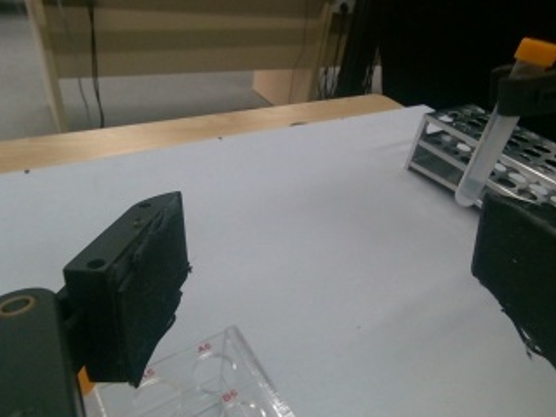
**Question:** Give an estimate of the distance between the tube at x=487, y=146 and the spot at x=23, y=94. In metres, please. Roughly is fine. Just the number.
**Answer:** 2.34

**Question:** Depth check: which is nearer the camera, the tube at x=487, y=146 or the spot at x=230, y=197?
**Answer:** tube at x=487, y=146

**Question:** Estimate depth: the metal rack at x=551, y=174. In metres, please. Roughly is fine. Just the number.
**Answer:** 0.35

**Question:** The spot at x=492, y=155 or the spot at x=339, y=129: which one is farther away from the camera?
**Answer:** spot at x=339, y=129

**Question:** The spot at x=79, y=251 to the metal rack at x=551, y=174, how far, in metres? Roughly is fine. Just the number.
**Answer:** 0.42

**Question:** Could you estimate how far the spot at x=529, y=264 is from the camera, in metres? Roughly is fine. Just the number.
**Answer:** 0.08

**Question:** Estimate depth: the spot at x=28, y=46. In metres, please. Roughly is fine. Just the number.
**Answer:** 2.54

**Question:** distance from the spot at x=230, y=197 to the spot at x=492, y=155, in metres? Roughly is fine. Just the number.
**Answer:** 0.23

